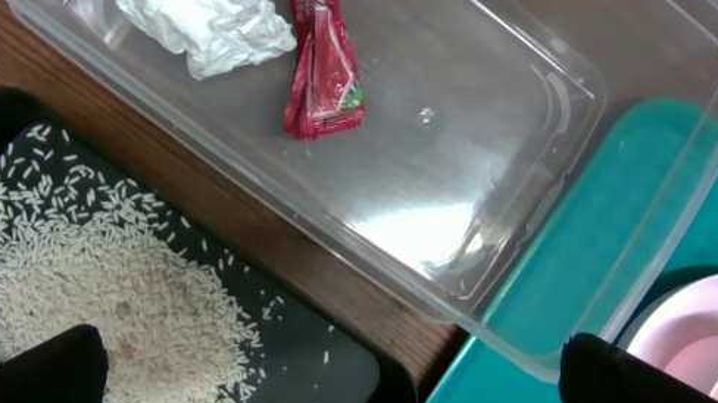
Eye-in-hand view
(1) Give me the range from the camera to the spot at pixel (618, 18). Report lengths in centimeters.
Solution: Relative to the camera, the spot at pixel (618, 18) sits at a depth of 25.0 cm.
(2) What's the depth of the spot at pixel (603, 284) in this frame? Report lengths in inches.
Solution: From the viewpoint of this photo, the spot at pixel (603, 284) is 8.3 in away.
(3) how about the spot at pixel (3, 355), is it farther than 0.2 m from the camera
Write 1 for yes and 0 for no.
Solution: 1
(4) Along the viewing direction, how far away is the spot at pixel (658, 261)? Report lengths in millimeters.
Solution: From the viewpoint of this photo, the spot at pixel (658, 261) is 202 mm away.
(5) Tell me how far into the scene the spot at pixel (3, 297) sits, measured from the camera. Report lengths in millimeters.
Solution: The spot at pixel (3, 297) sits 246 mm from the camera.
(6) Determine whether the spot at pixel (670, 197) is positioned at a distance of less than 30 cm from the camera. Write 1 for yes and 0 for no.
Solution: 1
